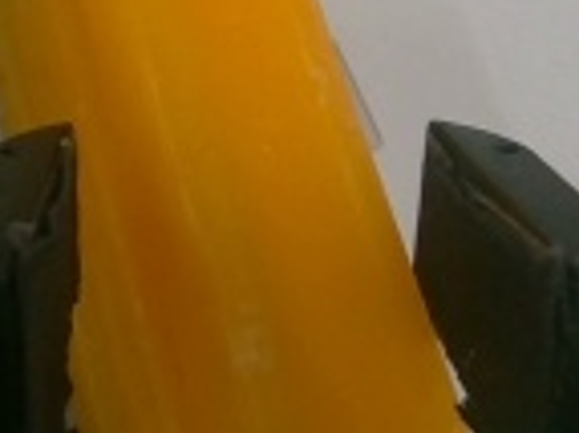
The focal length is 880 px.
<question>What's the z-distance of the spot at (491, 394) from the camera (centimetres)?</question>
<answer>8.9 cm.</answer>
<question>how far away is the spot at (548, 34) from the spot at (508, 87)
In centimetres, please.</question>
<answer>About 1.8 cm, straight-line.</answer>
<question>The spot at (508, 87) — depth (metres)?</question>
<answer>Around 0.214 m.</answer>
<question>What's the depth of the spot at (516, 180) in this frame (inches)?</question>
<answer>The depth is 3.5 in.</answer>
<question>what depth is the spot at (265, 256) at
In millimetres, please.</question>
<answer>About 96 mm.</answer>
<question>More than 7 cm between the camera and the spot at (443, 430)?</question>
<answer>yep</answer>
